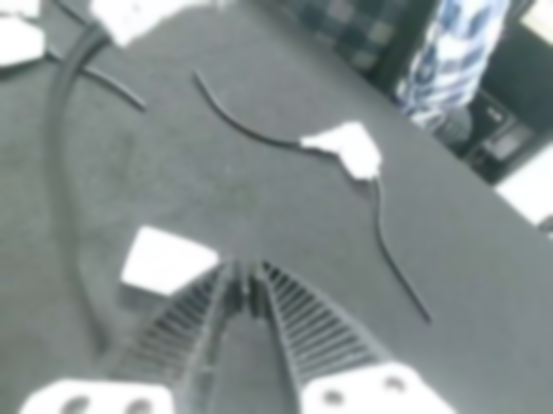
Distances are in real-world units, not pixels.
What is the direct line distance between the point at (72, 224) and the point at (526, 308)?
36.9 centimeters.
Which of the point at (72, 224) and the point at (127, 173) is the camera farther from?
The point at (127, 173).
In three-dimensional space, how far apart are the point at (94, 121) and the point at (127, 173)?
5.1 centimeters.
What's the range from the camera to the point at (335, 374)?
7.9 centimeters.
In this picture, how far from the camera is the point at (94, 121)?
28.6 centimeters.
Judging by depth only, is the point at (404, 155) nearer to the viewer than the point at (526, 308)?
No.
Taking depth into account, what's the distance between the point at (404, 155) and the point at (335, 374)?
36.9 centimeters.
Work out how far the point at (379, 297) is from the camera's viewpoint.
29.0 centimeters.
